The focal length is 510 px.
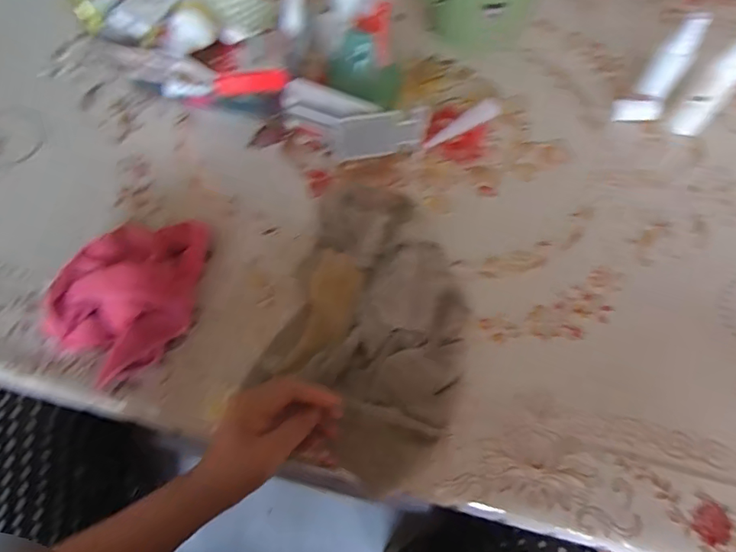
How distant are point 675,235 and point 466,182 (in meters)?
0.231

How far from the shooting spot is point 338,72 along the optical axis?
0.556 meters

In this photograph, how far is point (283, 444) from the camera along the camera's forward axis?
0.390 metres

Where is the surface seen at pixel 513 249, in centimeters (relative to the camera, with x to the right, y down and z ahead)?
(15.6, -2.8, 54.5)

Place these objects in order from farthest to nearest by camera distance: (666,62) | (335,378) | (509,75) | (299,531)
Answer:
(299,531) > (509,75) > (666,62) > (335,378)

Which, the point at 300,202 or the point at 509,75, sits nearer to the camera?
the point at 300,202

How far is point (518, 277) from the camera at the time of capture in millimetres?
526

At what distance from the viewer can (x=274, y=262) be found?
521 mm

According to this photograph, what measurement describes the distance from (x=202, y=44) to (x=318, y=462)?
436 millimetres

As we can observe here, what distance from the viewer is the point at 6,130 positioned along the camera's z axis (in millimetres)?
583

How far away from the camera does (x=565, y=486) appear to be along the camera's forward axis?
0.434 meters

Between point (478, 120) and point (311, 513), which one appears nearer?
point (478, 120)

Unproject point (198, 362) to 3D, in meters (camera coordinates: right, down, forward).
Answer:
(-0.159, 0.081, 0.475)

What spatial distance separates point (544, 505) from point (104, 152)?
1.885ft

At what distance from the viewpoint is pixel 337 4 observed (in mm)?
589

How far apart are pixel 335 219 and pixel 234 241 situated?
10.7 centimetres

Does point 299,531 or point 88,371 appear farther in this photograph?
point 299,531

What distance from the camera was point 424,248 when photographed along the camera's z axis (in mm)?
509

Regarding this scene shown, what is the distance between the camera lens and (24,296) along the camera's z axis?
49.5cm

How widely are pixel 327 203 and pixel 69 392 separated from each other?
0.307m

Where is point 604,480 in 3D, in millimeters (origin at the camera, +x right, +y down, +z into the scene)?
(206, 178, 443)

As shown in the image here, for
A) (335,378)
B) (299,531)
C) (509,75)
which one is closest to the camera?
(335,378)

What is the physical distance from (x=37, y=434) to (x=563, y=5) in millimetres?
809
